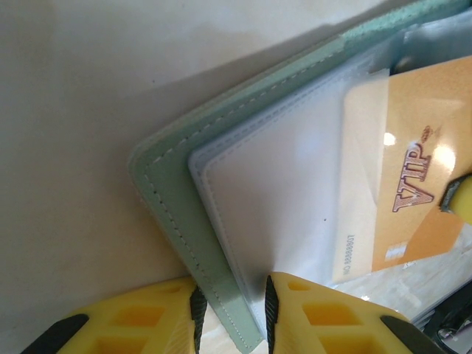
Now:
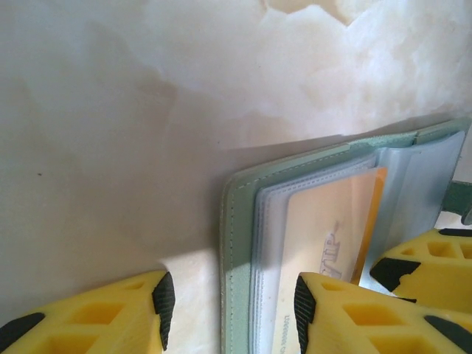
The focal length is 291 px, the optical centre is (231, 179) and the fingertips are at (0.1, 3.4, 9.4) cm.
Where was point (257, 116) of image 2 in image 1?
[212, 26]
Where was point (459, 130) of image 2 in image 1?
out of view
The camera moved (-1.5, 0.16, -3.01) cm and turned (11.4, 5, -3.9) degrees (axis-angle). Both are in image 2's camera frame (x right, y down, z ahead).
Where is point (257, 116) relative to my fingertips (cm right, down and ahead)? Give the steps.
Same point in image 1: (212, 26)
Lens distortion: small
Corrected for the turn = (212, 26) rotated by (-11.4, -5, 3.9) degrees = (197, 91)
Parallax in x = 197 − 257 = -60 px
Pixels from centre = 197 − 231 = -34 px
Depth = (focal length × move right − pixels from centre × move ahead) ÷ parallax = (291 × (-1.5) − (-34) × (-3.01)) ÷ (-60) = (-436.5 − 102.34) ÷ (-60) = -538.84 ÷ (-60) = 9.0 cm
Right of the camera = (x − centre x) × depth ÷ focal length = (257 − 231) × 9.0 ÷ 291 = 0.8 cm
Down from the camera = (y − centre y) × depth ÷ focal length = (116 − 179) × 9.0 ÷ 291 = -1.9 cm
From the fingertips = (right, down, depth) − fingertips = (0.8, -1.9, 9.0) − (0.1, 3.4, 9.4) = (0.7, -5.3, -0.4) cm
Between the fingers? no
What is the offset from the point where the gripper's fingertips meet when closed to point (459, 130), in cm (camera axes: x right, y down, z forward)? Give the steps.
Same point in image 1: out of view, so can't triangulate
Depth ≈ 16.1 cm
Right of the camera ≈ 12.8 cm
Down from the camera ≈ -2.8 cm
From the fingertips = (right, down, depth) − fingertips = (12.8, -2.8, 16.1) − (0.1, 3.4, 9.4) = (12.7, -6.2, 6.7) cm
Between the fingers? no
